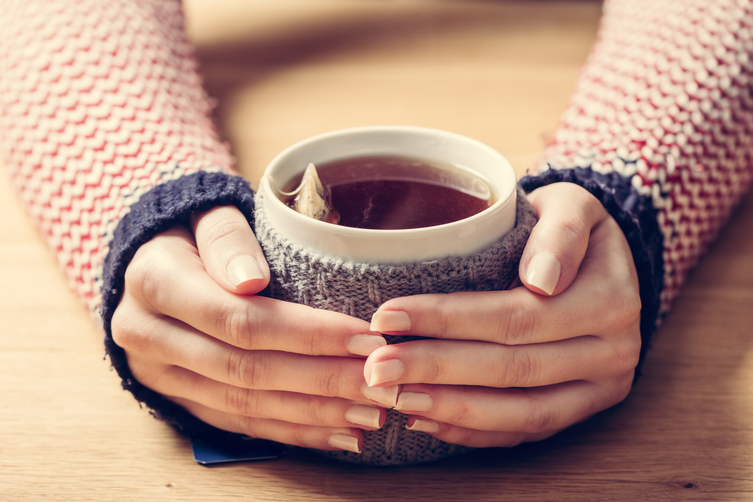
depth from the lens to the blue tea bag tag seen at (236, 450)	0.332 m
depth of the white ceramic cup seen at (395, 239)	0.276 m
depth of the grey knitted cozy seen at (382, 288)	0.287 m
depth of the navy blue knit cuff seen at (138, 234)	0.328 m
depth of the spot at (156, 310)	0.324 m
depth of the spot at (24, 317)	0.400 m
